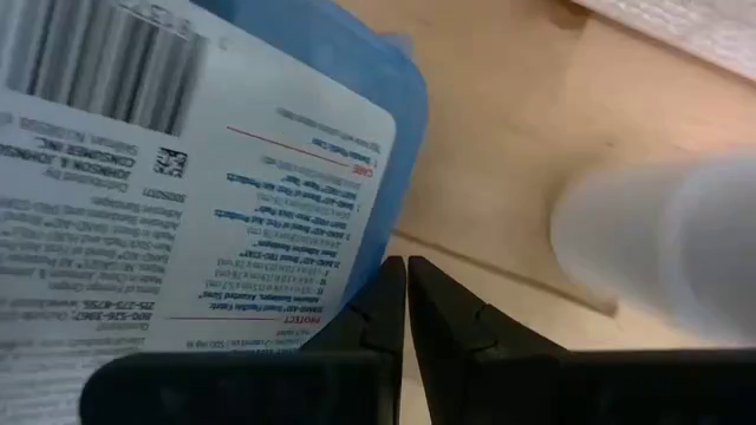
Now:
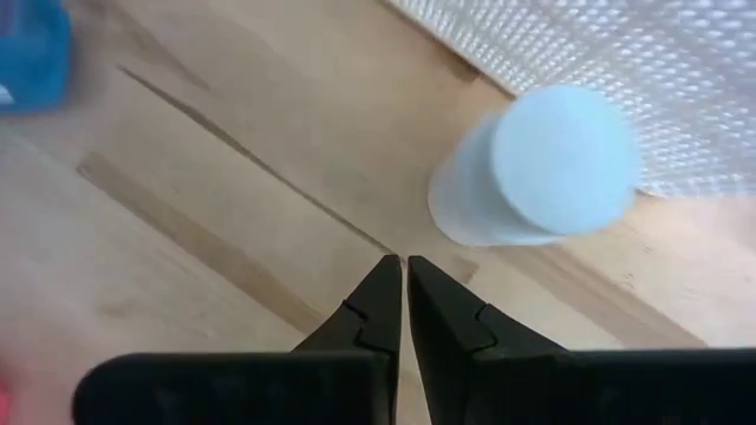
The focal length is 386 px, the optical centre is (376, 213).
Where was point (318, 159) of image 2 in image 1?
[426, 178]
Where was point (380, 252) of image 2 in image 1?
[539, 285]
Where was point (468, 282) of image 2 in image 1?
[666, 300]
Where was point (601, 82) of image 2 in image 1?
out of view
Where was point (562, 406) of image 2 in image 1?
on the gripper
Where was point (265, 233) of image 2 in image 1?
hidden
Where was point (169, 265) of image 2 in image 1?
hidden
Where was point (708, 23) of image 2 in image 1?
out of view
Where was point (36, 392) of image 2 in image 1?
out of view
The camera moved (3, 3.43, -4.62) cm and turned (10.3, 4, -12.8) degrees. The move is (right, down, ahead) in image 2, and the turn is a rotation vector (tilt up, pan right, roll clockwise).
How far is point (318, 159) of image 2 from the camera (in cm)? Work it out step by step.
Same point in image 1: (426, 178)
Lens distortion: small
Corrected for the turn = (426, 178) rotated by (-10.3, -4, 12.8) degrees = (398, 256)
Parallax in y = 256 − 159 = 97 px
Pixels from centre = 256 − 213 = 43 px
Depth = (focal length × move down − pixels from centre × move ahead) ÷ parallax = (386 × 3.43 − 43 × (-4.62)) ÷ 97 = (1323.98 − (-198.66)) ÷ 97 = 1522.64 ÷ 97 = 15.7 cm
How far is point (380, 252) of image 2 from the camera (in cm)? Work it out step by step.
Same point in image 1: (539, 285)
Lens distortion: small
Corrected for the turn = (539, 285) rotated by (-10.3, -4, 12.8) degrees = (489, 390)
Parallax in y = 390 − 252 = 138 px
Pixels from centre = 390 − 213 = 177 px
Depth = (focal length × move down − pixels from centre × move ahead) ÷ parallax = (386 × 3.43 − 177 × (-4.62)) ÷ 138 = (1323.98 − (-817.74)) ÷ 138 = 2141.72 ÷ 138 = 15.5 cm
